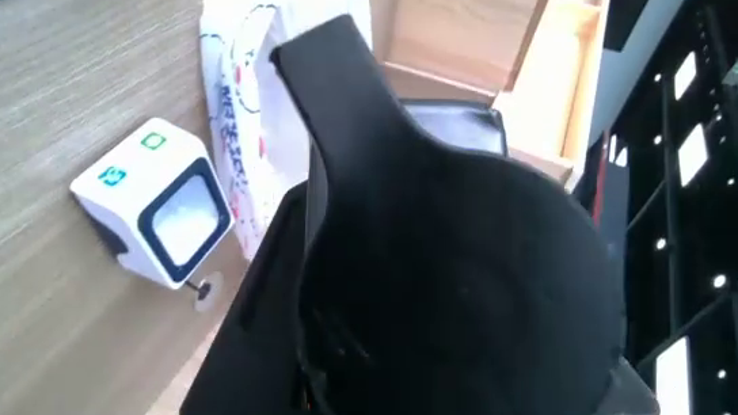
(1) At what distance from the camera does the package @ (247, 72) appear?
Solution: roughly 36.8 cm
(2) How much distance separates the camera from the spot at pixel (132, 217)?
Solution: roughly 31.7 cm
(3) Give me the range from the camera to the spot at pixel (113, 15).
Solution: roughly 29.8 cm
(4) For this image, determine the depth of the spot at pixel (3, 22).
Solution: roughly 23.7 cm
(5) From where this photo was taken, how far away is the spot at pixel (244, 162)?
Solution: roughly 42.5 cm
(6) Verify: the spot at pixel (106, 354) has smaller depth from the camera than the spot at pixel (37, 139). Answer yes or no.
Solution: no
(7) Tell me the distance from the viewpoint to the spot at pixel (253, 240).
Solution: roughly 53.3 cm
